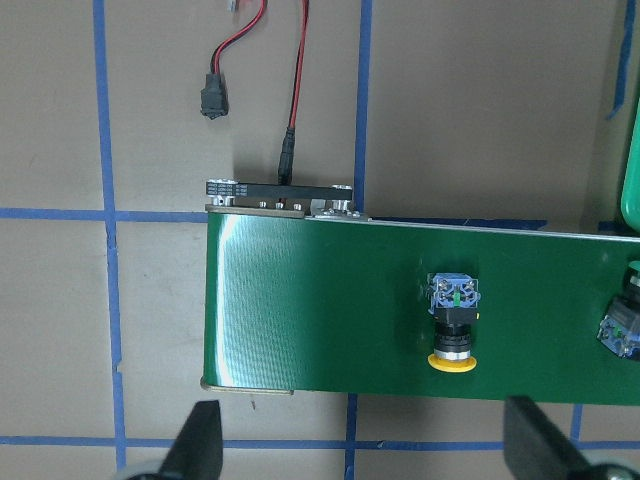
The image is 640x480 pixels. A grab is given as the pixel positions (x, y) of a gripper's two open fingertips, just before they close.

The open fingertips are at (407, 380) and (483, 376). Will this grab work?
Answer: No

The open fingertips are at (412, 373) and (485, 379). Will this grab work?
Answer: No

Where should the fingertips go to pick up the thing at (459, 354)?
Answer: [[417, 321], [483, 320]]

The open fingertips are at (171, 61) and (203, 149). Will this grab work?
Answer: No

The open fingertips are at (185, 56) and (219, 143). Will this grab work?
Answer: No

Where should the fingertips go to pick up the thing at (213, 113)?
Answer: [[192, 96], [238, 97]]

